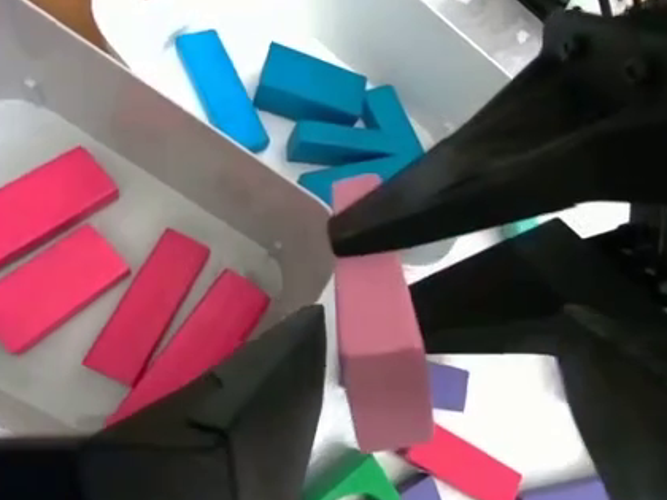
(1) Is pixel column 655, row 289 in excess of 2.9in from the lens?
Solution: Yes
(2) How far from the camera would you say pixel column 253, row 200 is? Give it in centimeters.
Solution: 25.9cm
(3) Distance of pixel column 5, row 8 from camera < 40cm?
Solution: Yes
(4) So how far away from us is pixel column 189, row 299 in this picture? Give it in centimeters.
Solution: 28.0cm
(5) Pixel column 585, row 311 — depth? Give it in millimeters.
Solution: 95mm
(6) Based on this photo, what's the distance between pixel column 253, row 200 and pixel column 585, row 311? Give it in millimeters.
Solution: 189mm
